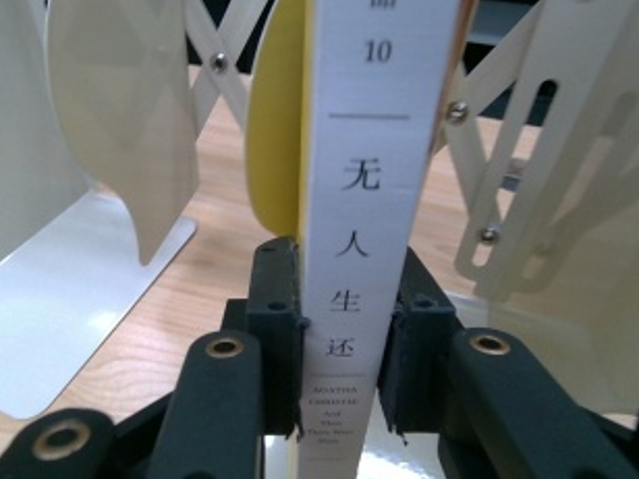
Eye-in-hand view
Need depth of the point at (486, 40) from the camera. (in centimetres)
Close to 161.2 cm.
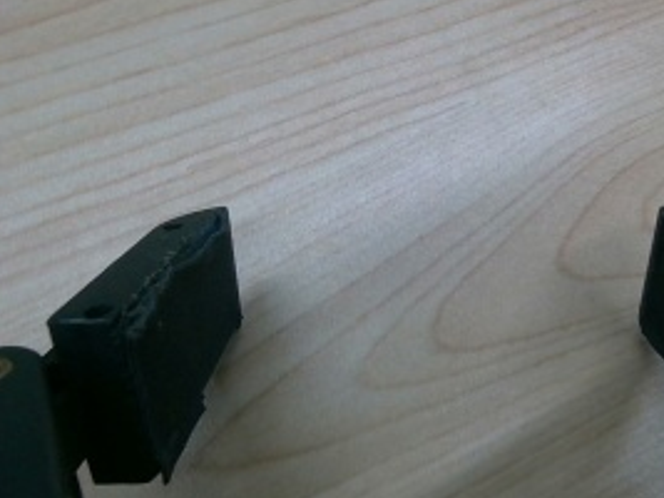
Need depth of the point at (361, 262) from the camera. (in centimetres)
Close to 10.8 cm.
